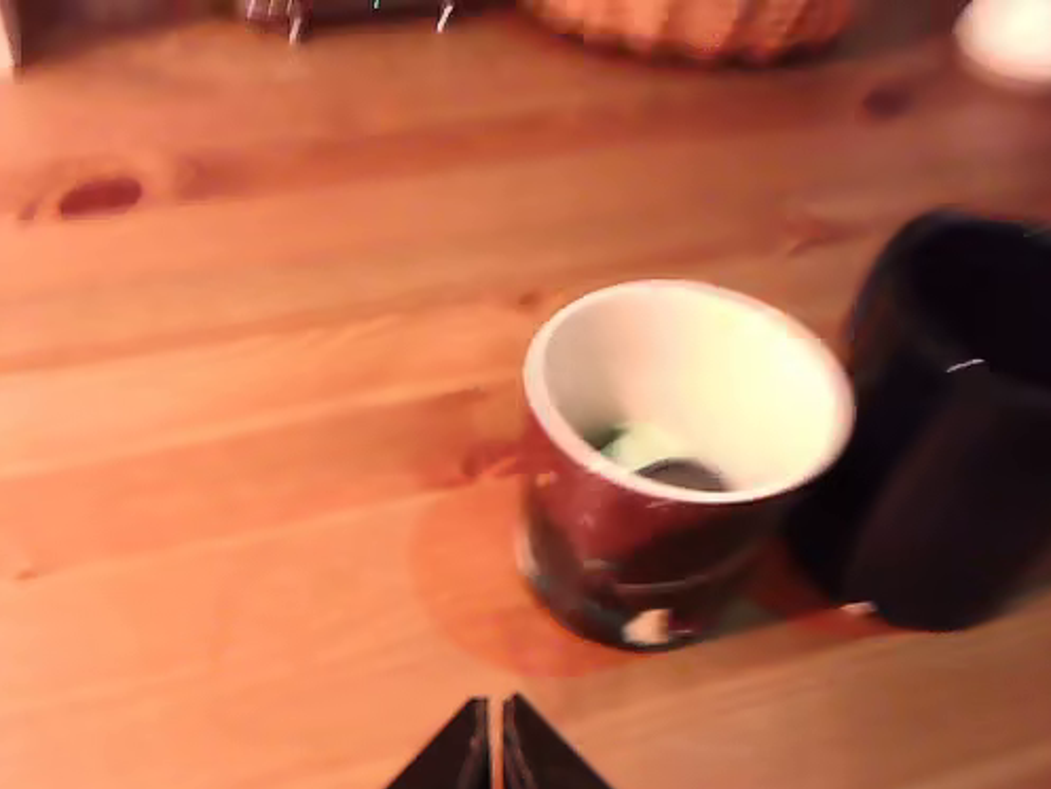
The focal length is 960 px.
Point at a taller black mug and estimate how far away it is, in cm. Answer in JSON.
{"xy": [982, 445], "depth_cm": 24.8}
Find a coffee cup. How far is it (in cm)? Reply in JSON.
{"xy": [688, 455], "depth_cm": 30.2}
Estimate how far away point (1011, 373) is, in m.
0.306
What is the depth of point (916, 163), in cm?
48.4
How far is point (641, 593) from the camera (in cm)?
26.4
